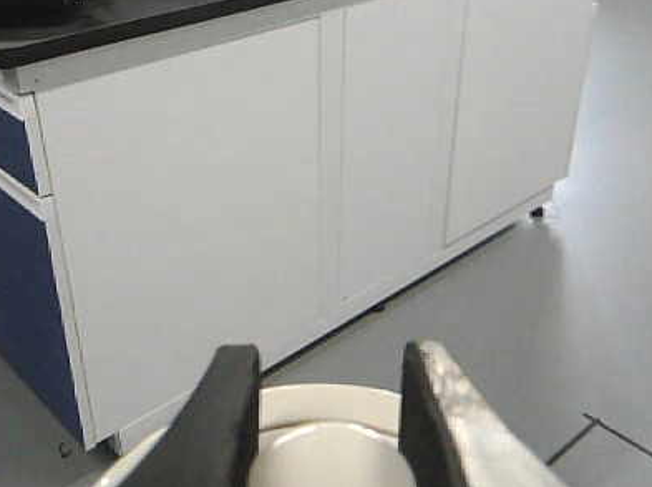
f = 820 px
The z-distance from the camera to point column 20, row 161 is 1.16 m.
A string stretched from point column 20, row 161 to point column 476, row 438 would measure 1.16 m.
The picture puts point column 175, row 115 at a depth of 1.22 m.
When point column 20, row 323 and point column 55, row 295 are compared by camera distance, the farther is point column 20, row 323.
